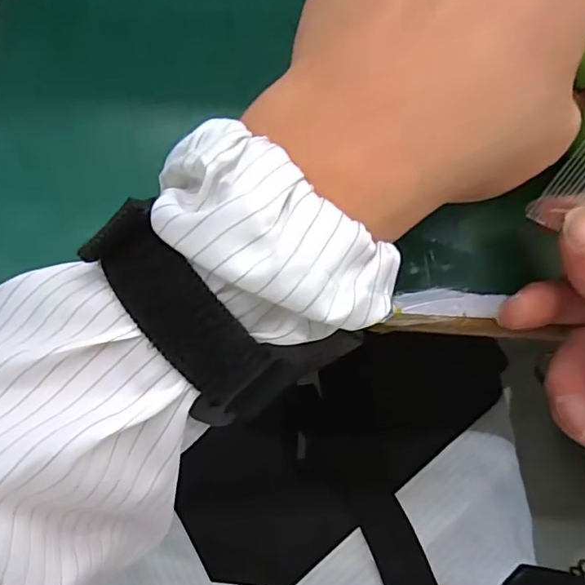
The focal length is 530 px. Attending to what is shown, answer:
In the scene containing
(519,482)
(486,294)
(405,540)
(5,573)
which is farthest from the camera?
(519,482)

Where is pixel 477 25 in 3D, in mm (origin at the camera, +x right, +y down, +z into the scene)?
(41, -61, 144)

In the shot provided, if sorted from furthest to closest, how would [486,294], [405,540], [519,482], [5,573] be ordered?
[519,482]
[405,540]
[486,294]
[5,573]

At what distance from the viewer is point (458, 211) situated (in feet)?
0.822

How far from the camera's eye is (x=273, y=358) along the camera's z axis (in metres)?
0.149

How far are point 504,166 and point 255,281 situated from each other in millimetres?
83

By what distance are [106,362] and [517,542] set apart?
34.3 cm

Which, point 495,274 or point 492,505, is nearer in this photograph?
point 495,274

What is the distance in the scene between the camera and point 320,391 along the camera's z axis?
0.383m

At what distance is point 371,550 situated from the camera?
1.088 ft

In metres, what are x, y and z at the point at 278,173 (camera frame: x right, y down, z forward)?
(-0.005, -0.027, 0.134)

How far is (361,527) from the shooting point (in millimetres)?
343

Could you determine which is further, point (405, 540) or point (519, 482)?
point (519, 482)

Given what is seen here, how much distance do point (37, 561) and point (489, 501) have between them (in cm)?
32.3

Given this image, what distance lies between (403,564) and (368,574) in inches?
0.91

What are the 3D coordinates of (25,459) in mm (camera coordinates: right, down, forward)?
(-65, 41, 116)

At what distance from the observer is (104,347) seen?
5.31 inches

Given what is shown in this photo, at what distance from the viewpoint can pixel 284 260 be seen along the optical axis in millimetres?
126

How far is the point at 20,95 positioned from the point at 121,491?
196 mm

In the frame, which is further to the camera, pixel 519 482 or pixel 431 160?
pixel 519 482

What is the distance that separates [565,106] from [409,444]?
26.6cm

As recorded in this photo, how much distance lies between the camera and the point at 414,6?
0.496 ft

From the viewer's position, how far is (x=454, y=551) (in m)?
0.349
